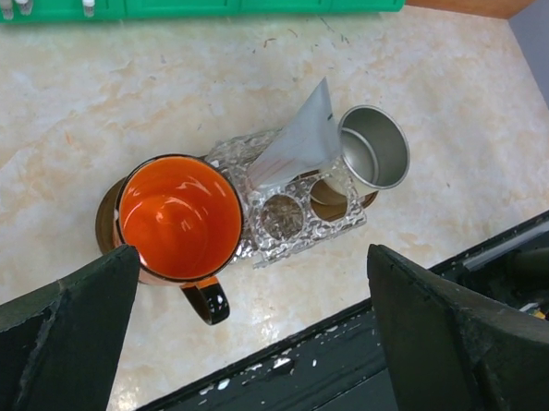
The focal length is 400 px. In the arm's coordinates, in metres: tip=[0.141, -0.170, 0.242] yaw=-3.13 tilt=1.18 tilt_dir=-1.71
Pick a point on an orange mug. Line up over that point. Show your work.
Orange mug: at (177, 209)
Going straight down, the gripper lands at: (187, 283)
Gap right in the picture: about 0.004 m
Gap up in the picture: about 0.070 m
Picture right, in the arm's axes = (cos(yaw), sin(yaw)) = (cos(-3.13), sin(-3.13)) = (-1.000, -0.012)
Picture up, in the arm's axes = (-sin(yaw), cos(yaw)) = (0.012, -1.000)
Move = gap right * picture right + gap up * picture up = 0.004 * (-1.000, -0.012) + 0.070 * (0.012, -1.000) = (-0.003, -0.070) m
Target = tip + move = (0.141, -0.170) + (-0.003, -0.070) = (0.138, -0.240) m
Length of the move = sqrt((-0.003)^2 + (-0.070)^2) = 0.070 m
Already lined up (within 0.02 m)? 0.070 >= 0.02, so no
